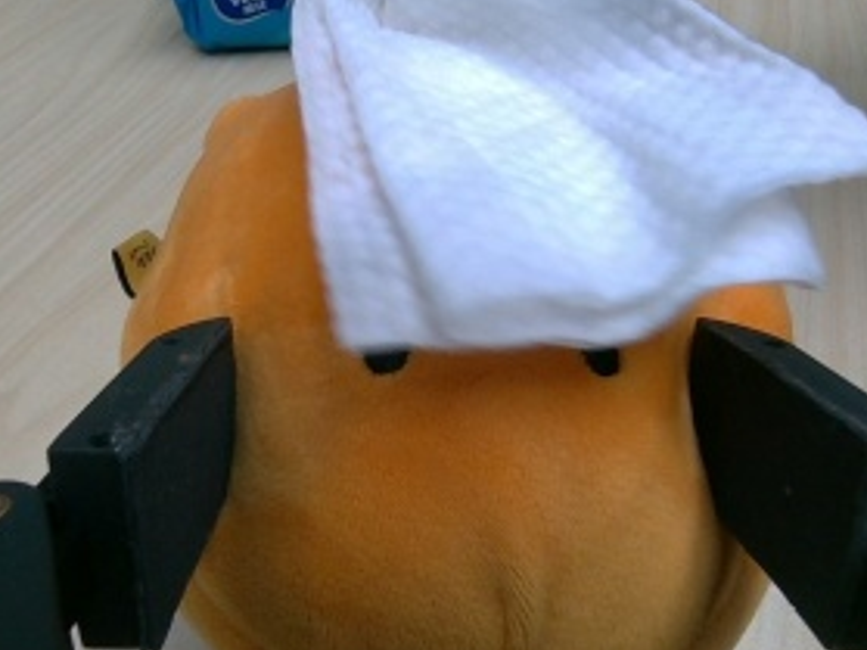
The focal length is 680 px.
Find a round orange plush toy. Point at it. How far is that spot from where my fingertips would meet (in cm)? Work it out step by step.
Where the fingertips would meet: at (458, 362), depth ≈ 11.4 cm
Round orange plush toy: at (470, 542), depth ≈ 7.5 cm
Ahead = object depth - fingertip depth = 7.5 - 11.4 = -3.9 cm
Right of the fingertips ≈ -0.2 cm
Down from the fingertips ≈ 1.8 cm
Distance = √(ahead² + right² + down²) = √((-3.9)² + (-0.2)² + 1.8²) = 4.3 cm
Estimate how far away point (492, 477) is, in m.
0.08
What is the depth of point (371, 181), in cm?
8.6
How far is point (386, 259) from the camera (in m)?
0.08
